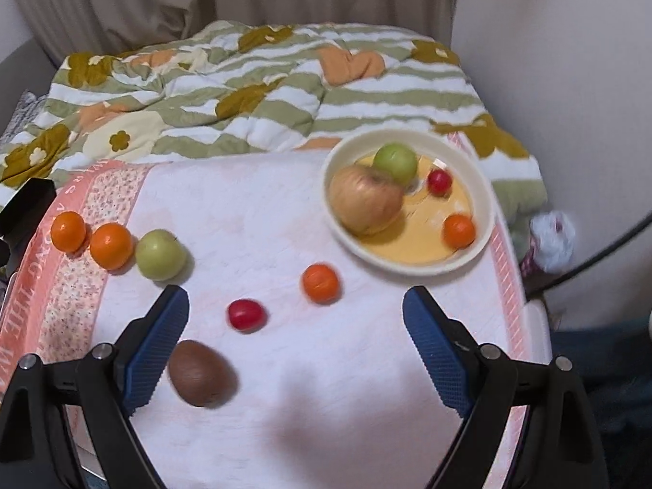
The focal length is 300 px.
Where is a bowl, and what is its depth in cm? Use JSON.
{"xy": [352, 149], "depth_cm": 34.5}
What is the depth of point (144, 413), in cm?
21.1
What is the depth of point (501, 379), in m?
0.05
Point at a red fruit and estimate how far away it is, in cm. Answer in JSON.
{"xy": [245, 314], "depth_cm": 24.7}
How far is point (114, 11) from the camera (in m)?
0.94
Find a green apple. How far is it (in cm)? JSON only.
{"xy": [160, 255], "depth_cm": 26.5}
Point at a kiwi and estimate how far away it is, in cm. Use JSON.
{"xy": [203, 378], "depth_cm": 20.3}
